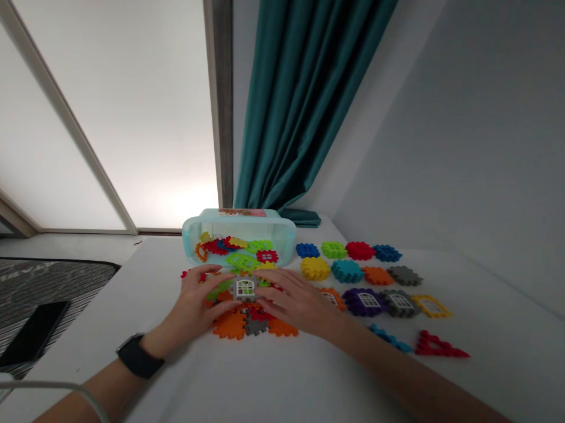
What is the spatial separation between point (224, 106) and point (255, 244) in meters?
0.769

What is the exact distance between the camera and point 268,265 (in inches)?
17.42

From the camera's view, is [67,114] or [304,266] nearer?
[304,266]

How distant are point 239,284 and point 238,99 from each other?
0.916m

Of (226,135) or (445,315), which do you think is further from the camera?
(226,135)

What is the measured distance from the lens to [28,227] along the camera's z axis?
110.2 centimetres

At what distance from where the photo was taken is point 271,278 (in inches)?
11.10

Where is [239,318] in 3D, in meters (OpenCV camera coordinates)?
(-0.080, 0.258, 0.322)

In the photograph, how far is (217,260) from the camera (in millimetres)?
431

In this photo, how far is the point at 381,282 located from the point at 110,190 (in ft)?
4.891

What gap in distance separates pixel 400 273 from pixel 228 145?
87.9cm

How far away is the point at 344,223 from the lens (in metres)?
1.296

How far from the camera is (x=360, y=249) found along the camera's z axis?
0.547m

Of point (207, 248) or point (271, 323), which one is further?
point (207, 248)

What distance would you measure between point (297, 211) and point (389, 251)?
2.165 ft

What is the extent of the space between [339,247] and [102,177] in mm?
1354

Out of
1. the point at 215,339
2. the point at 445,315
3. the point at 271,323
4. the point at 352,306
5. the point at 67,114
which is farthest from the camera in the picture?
the point at 67,114

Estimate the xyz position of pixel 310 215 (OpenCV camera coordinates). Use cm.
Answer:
(15.3, 3.3, 120.1)

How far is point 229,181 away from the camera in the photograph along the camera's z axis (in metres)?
0.998

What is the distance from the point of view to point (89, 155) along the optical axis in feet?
2.589

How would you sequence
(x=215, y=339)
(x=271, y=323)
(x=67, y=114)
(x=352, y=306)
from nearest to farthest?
1. (x=215, y=339)
2. (x=271, y=323)
3. (x=352, y=306)
4. (x=67, y=114)

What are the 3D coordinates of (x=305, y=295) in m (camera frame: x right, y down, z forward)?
(0.028, 0.160, 0.275)

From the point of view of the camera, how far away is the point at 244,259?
1.454 feet
